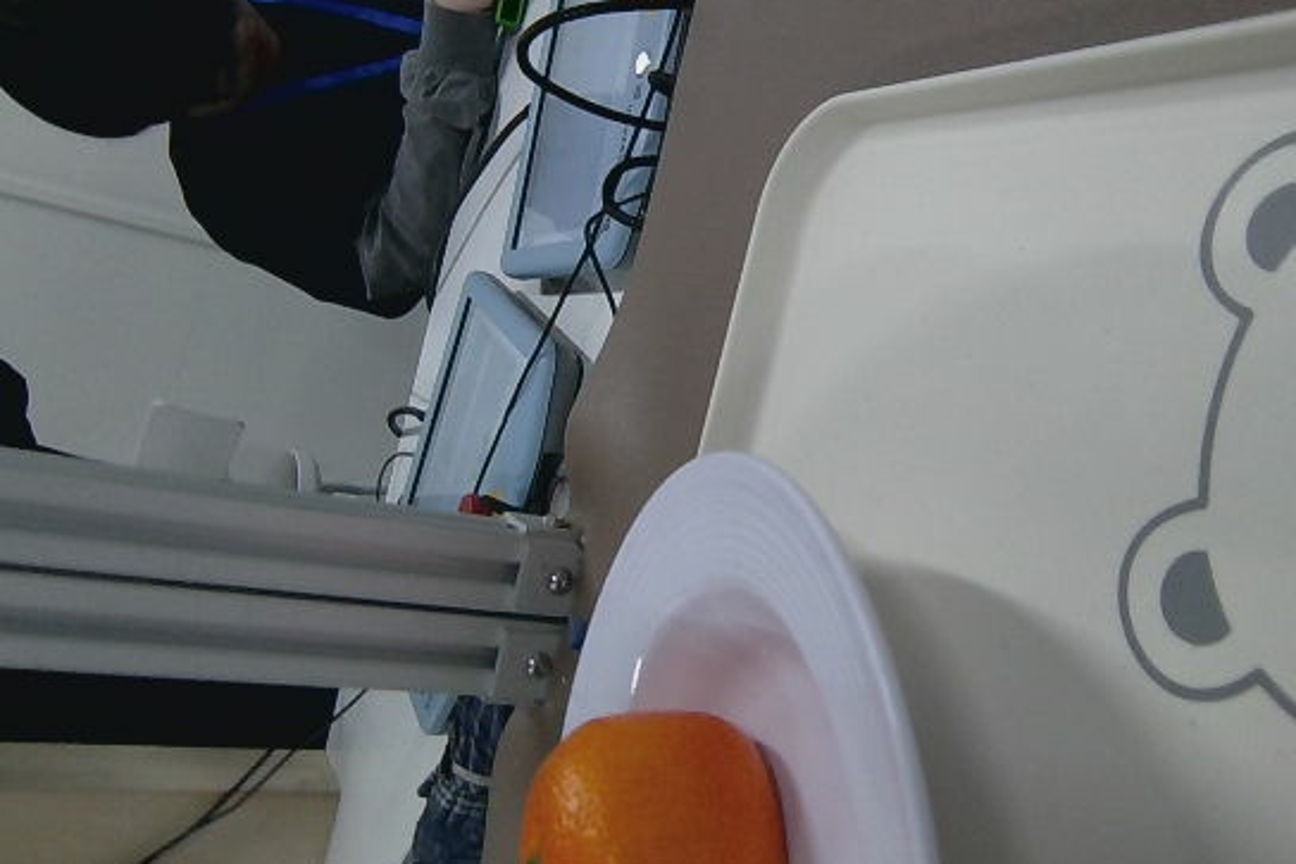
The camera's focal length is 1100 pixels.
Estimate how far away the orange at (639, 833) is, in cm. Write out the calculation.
True size ~ 5.6 cm
Edges: (522, 833), (782, 833)
Size in pixels = 782 - 522 = 260 px
Distance = focal length * true size / size in pixels = 1100 * 5.6 / 260 = 23.7 cm
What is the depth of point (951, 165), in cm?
28.4
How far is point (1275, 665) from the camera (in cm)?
18.4
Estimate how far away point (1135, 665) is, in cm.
20.7
